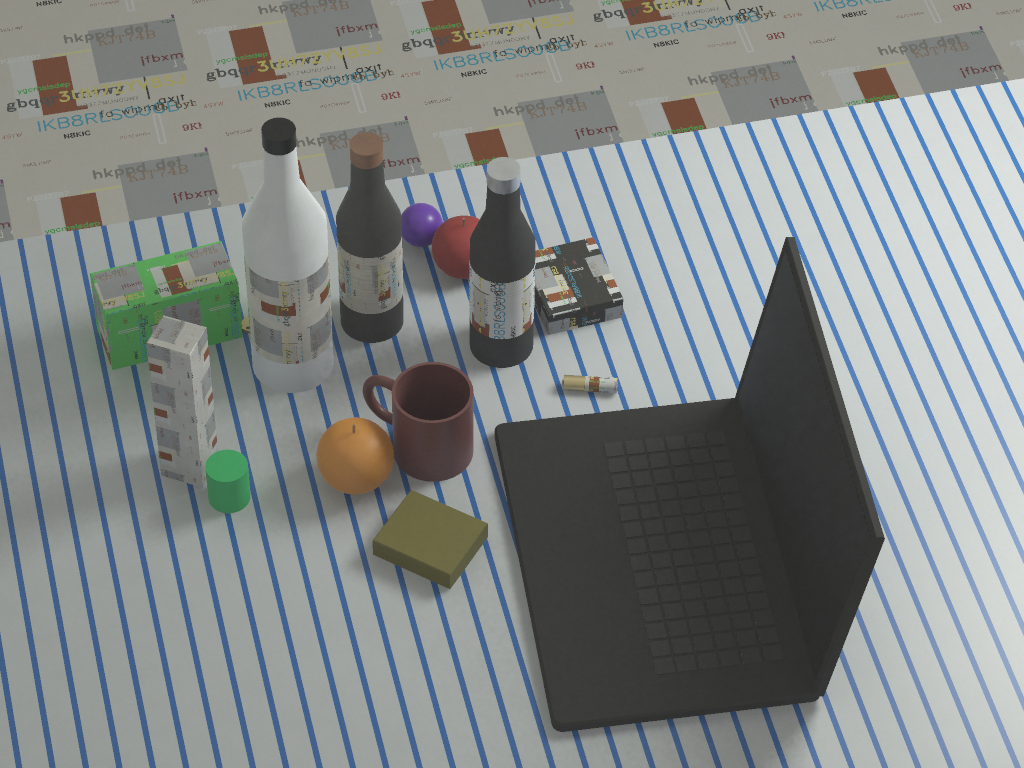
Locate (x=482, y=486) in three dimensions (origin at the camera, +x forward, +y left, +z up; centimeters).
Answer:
(281.5, 2.7, -9.3)

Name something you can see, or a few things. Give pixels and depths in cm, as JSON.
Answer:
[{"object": "bottle", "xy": [287, 271], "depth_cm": 276.6}]

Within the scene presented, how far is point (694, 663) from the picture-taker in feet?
8.756

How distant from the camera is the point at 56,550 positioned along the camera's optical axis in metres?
2.760

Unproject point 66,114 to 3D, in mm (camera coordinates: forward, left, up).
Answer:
(4109, 589, 356)

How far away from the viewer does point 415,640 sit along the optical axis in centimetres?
269.8

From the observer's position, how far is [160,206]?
3997 millimetres

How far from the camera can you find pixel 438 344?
293.0 centimetres

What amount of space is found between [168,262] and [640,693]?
62.0 cm

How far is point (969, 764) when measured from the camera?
2618 millimetres

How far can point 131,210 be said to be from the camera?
399.2 cm

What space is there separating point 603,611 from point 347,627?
223 mm

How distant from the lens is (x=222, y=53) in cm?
419.2

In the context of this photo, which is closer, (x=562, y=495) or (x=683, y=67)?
(x=562, y=495)

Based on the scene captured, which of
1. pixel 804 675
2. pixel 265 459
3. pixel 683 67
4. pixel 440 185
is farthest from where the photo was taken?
pixel 683 67

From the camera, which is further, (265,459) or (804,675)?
(265,459)

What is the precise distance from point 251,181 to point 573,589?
4.707 feet

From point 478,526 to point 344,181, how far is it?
4.418 ft
